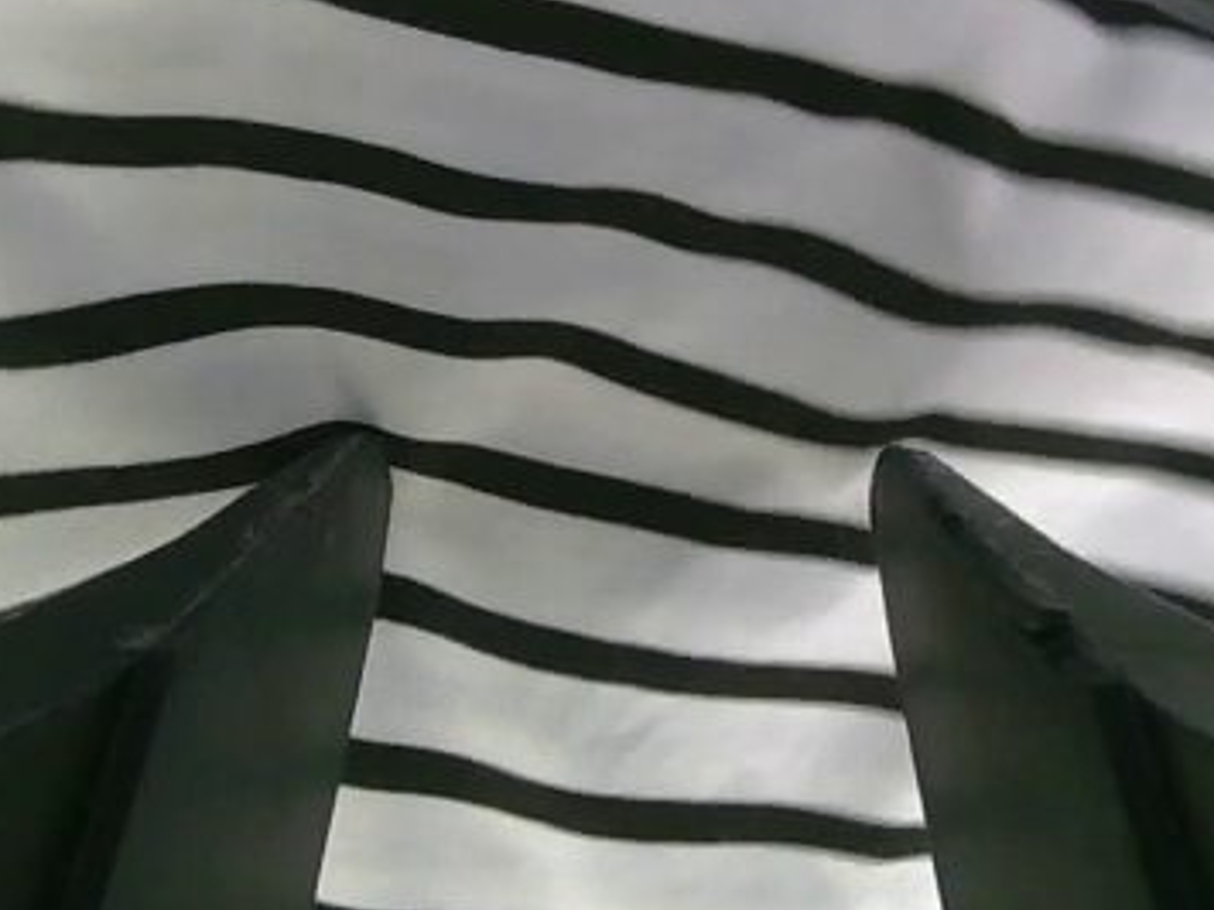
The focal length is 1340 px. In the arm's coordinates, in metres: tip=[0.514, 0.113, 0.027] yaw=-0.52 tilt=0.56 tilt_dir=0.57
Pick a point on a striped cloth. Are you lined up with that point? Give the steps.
Striped cloth: pixel (244, 80)
Going straight down, the gripper lands at: (611, 450)
Offset right in the image ~ -0.037 m
Offset up in the image ~ 0.045 m
Image right, in the arm's axes = (cos(yaw), sin(yaw)) = (cos(-0.52), sin(-0.52)) = (0.868, -0.497)
Image up, in the arm's axes = (-sin(yaw), cos(yaw)) = (0.497, 0.868)
Move = offset right * image right + offset up * image up = -0.037 * (0.868, -0.497) + 0.045 * (0.497, 0.868) = (-0.010, 0.057) m
Target = tip + move = (0.514, 0.113) + (-0.010, 0.057) = (0.504, 0.170) m
Distance to move = sqrt((-0.010)**2 + 0.057**2) = 0.058 m
Lined up (within 0.02 m)? 0.058 >= 0.02, so no
